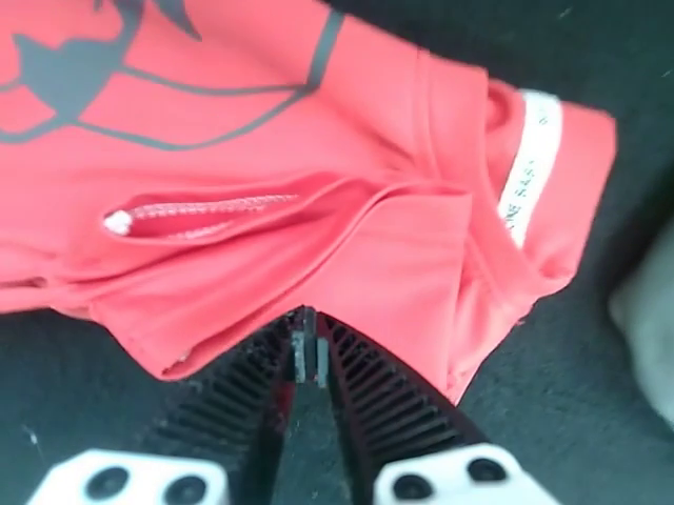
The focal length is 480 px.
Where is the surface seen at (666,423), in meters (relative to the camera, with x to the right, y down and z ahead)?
(0.141, 0.075, 0.200)

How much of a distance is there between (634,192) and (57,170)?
0.194 m

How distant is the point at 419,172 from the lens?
14.1 cm

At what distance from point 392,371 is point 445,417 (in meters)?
0.016

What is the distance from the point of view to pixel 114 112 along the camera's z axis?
15.0 cm

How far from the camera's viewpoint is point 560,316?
18.5 cm

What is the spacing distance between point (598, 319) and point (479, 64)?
0.107 m

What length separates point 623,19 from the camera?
0.150 m

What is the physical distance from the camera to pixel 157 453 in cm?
8.0

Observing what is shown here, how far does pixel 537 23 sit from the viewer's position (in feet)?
0.497

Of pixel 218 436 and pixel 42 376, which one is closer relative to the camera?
pixel 218 436

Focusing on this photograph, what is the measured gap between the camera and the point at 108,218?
0.499 feet

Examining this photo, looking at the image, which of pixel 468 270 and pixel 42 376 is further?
pixel 42 376

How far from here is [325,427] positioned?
205 mm

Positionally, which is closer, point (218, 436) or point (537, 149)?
point (218, 436)

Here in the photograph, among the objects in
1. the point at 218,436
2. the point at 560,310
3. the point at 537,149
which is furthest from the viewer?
the point at 560,310

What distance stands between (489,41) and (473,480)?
13.1 cm

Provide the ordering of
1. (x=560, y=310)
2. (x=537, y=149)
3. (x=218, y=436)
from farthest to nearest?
(x=560, y=310) > (x=537, y=149) > (x=218, y=436)

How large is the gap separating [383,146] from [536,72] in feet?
0.193

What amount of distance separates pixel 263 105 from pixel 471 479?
0.379 ft

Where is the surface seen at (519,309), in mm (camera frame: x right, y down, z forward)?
(60, 21, 152)

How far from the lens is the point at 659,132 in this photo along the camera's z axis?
16.1 cm

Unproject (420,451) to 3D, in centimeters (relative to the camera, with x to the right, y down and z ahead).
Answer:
(1.5, 3.5, 8.2)
